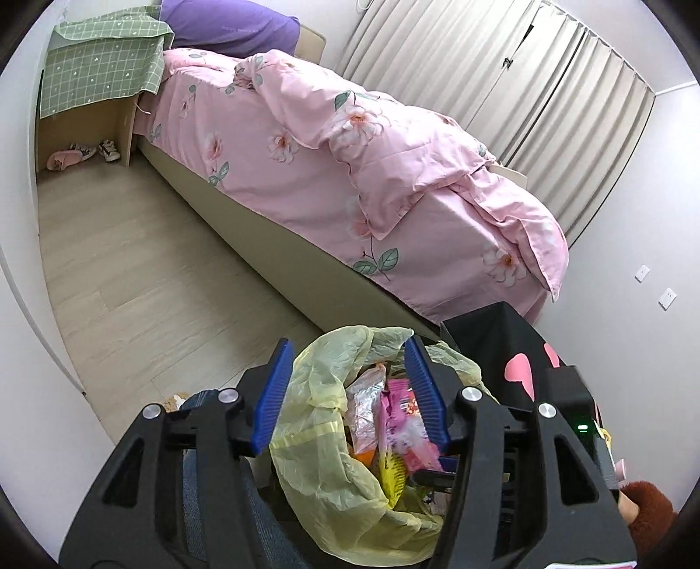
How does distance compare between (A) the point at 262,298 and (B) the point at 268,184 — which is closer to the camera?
(B) the point at 268,184

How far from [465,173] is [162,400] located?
897 mm

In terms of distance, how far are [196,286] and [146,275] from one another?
0.187 metres

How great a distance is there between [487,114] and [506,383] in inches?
88.55

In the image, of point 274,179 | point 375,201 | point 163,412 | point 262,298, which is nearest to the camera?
point 163,412

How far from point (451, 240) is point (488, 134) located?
1.896m

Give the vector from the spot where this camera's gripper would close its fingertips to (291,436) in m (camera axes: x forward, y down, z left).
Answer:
(0.047, 0.085, 0.042)

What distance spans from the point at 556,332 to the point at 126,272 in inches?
87.62

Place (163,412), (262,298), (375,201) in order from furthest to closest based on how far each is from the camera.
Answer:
(262,298) → (375,201) → (163,412)

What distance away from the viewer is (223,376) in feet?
2.055

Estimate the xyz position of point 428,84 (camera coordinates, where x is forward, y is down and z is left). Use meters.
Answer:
(1.800, -1.687, -0.714)

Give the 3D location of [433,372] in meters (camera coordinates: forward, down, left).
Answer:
(0.087, 0.033, -0.031)

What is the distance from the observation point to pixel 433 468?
0.612 ft

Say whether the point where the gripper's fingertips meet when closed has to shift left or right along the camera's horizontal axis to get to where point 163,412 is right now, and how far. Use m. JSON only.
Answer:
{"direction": "left", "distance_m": 0.059}

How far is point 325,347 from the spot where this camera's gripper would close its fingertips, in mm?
110

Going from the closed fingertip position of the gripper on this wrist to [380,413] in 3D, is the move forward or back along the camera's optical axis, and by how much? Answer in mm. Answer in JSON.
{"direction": "forward", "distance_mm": 67}

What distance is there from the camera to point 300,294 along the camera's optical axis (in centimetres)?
81.3

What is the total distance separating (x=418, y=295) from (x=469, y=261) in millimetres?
149

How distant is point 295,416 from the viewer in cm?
18.8

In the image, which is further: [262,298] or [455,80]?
[455,80]

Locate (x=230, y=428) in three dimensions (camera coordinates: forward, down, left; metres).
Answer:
(0.065, 0.044, 0.034)

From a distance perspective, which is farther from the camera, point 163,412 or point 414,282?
point 414,282

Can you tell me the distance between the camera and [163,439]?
0.054 meters

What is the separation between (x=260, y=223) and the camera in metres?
0.774

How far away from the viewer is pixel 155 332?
60.1 centimetres

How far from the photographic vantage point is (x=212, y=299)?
2.513 ft

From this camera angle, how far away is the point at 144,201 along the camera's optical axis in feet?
2.904
